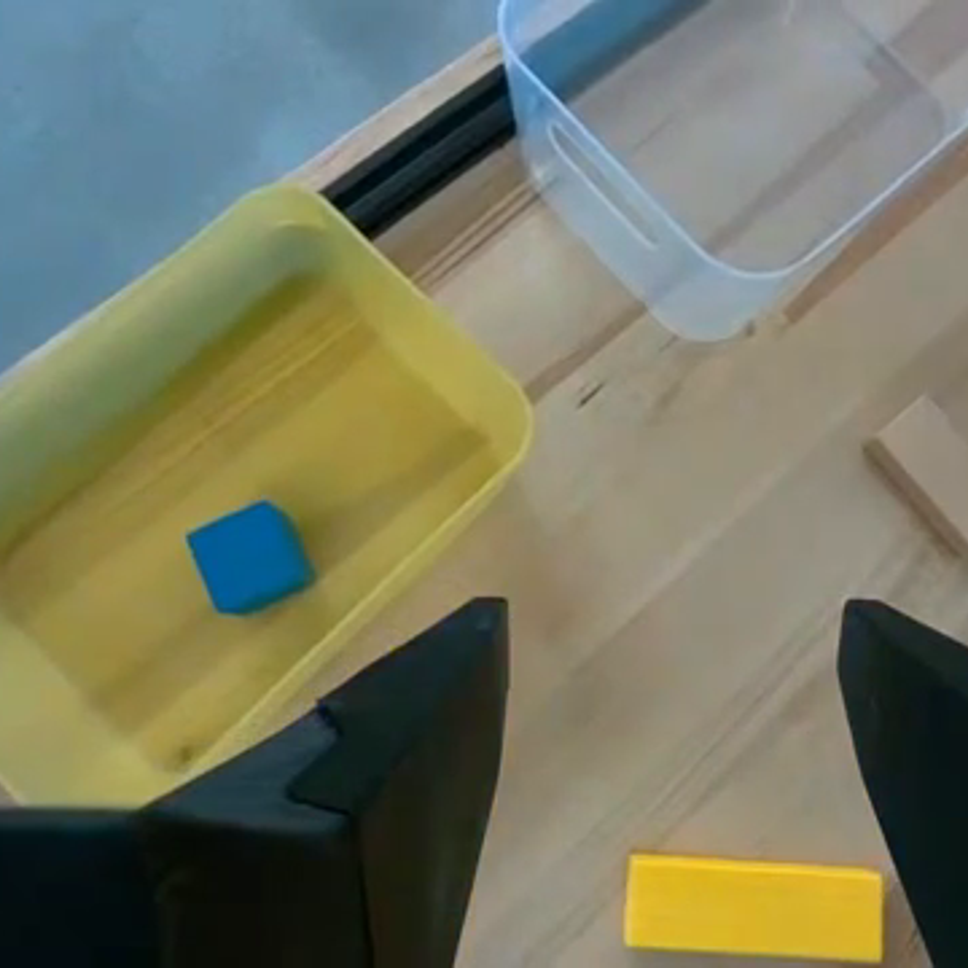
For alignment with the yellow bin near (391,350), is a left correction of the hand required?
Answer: Yes
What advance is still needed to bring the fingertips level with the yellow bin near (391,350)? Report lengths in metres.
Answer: 0.244 meters
